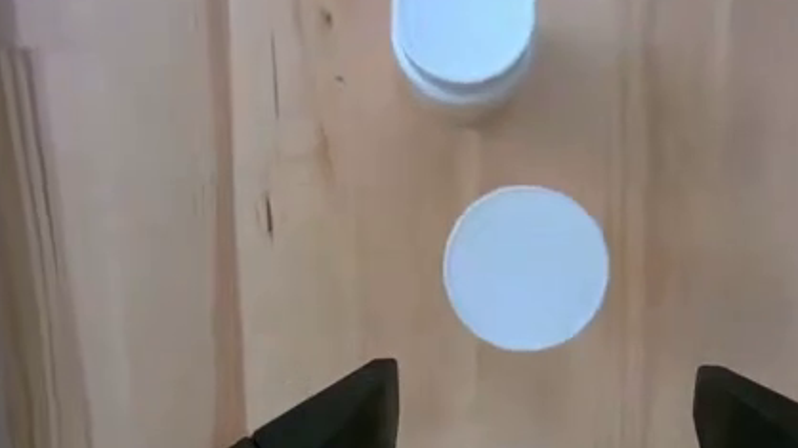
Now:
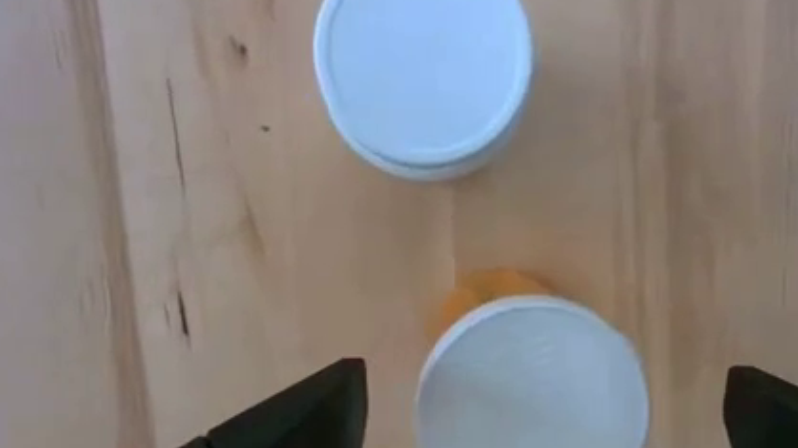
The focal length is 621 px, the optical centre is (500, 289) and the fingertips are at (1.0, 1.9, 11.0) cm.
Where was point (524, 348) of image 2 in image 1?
[521, 219]
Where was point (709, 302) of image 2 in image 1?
[677, 235]
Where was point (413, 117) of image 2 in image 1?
[454, 51]
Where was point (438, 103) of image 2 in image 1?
[472, 42]
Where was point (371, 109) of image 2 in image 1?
[427, 39]
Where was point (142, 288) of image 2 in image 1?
[240, 195]
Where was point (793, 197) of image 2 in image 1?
[748, 155]
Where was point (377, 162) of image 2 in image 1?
[426, 88]
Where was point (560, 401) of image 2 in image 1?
[545, 259]
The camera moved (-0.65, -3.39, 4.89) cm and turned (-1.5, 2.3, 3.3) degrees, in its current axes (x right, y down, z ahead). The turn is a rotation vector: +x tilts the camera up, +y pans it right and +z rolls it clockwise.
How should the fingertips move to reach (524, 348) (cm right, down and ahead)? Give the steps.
In image 1: (521, 219)
Lens distortion: small
Corrected for the turn = (521, 219) rotated by (1.5, -2.3, -3.3) degrees = (492, 202)
Parallax in y = 202 - 348 = -146 px
Pixels from centre = 202 - 289 = -87 px
Depth = (focal length * move down - pixels from centre * move ahead) / parallax = (621 * (-3.39) - (-87) * 4.89) / (-146) = (-2105.19 - (-425.43)) / (-146) = -1679.76 / (-146) = 11.5 cm
Right of the camera = (x - centre x) * depth / focal length = (524 - 500) * 11.5 / 621 = 0.4 cm
Down from the camera = (y - centre y) * depth / focal length = (348 - 289) * 11.5 / 621 = 1.1 cm
Offset = (right, down, depth) - fingertips = (0.4, 1.1, 11.5) - (1.0, 1.9, 11.0) = (-0.6, -0.8, 0.5) cm
Would closing now pinch that exact spot? maybe
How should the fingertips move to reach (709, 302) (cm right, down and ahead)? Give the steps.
In image 1: (677, 235)
Lens distortion: small
Corrected for the turn = (677, 235) rotated by (1.5, -2.3, -3.3) degrees = (647, 210)
Parallax in y = 210 - 302 = -92 px
Pixels from centre = 210 - 289 = -79 px
Depth = (focal length * move down - pixels from centre * move ahead) / parallax = (621 * (-3.39) - (-79) * 4.89) / (-92) = (-2105.19 - (-386.31)) / (-92) = -1718.88 / (-92) = 18.7 cm
Right of the camera = (x - centre x) * depth / focal length = (709 - 500) * 18.7 / 621 = 6.3 cm
Down from the camera = (y - centre y) * depth / focal length = (302 - 289) * 18.7 / 621 = 0.4 cm
Offset = (right, down, depth) - fingertips = (6.3, 0.4, 18.7) - (1.0, 1.9, 11.0) = (5.3, -1.5, 7.7) cm
Would closing now pinch that exact spot? no
